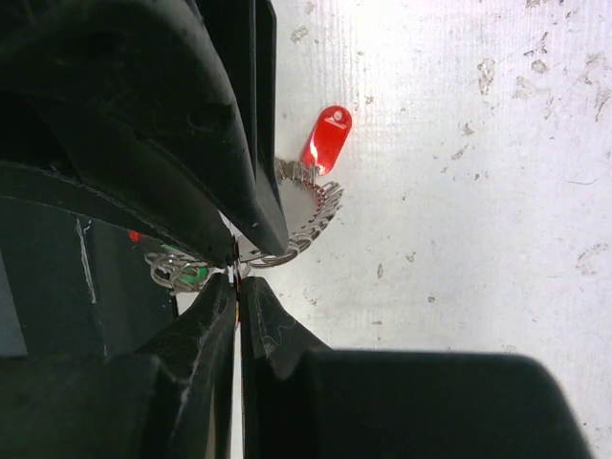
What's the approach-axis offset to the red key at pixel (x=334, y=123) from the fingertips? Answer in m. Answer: 0.151m
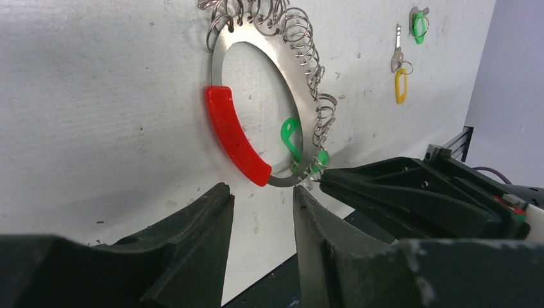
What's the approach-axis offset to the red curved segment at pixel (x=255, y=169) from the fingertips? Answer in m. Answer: 0.037m
